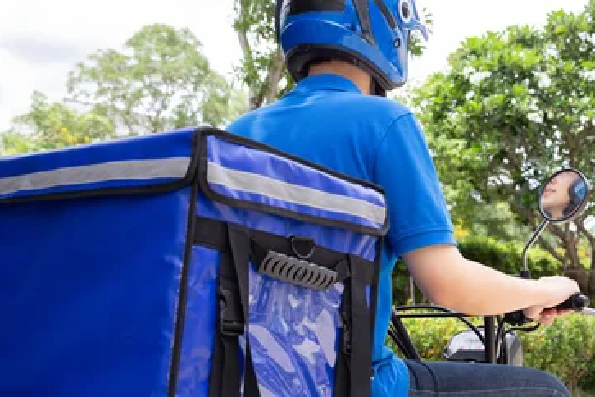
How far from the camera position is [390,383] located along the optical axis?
79.3 inches

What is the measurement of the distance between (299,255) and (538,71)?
13.8 meters

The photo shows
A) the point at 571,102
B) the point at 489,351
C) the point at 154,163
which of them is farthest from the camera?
the point at 571,102

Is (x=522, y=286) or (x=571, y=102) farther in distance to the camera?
(x=571, y=102)

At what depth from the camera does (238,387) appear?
1.64 metres

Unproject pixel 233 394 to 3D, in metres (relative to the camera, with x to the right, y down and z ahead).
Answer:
(-0.11, 0.34, 1.63)

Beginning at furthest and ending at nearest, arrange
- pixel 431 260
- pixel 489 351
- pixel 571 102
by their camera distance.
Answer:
pixel 571 102, pixel 489 351, pixel 431 260

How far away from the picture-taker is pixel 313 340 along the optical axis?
5.84ft

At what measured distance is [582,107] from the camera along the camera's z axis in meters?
14.2

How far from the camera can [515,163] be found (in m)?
14.9

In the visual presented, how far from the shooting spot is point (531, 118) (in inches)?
561

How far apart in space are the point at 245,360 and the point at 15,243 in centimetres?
53

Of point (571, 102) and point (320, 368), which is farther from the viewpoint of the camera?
point (571, 102)

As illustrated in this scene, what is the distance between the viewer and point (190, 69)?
46.6m

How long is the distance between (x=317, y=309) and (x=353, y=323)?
0.29 ft

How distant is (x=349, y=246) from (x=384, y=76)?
61 centimetres

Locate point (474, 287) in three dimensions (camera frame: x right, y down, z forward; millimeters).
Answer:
(389, 196, 2036)

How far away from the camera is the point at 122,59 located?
4682cm

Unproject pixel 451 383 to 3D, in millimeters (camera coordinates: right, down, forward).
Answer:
(358, 429, 2150)

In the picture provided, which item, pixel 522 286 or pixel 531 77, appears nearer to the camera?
pixel 522 286

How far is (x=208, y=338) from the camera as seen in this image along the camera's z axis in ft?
5.23

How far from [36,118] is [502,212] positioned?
2423 cm

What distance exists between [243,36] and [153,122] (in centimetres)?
3624
